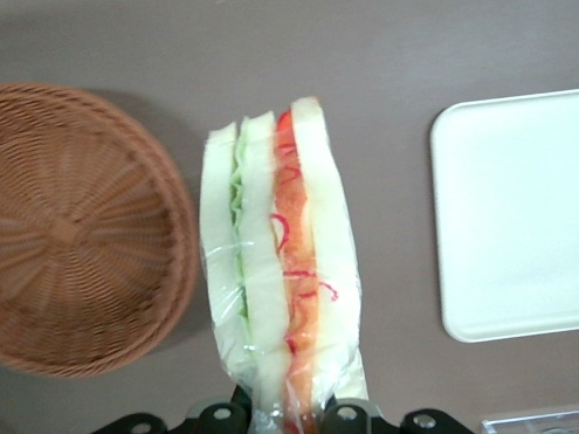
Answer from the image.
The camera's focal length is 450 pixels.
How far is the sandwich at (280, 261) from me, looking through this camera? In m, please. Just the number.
0.143
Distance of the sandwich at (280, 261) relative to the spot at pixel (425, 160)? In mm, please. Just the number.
369
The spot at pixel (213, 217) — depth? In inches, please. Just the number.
6.4
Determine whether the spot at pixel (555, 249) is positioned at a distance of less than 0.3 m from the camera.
no
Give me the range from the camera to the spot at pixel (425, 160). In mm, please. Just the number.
473
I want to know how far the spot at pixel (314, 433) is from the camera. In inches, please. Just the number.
4.6
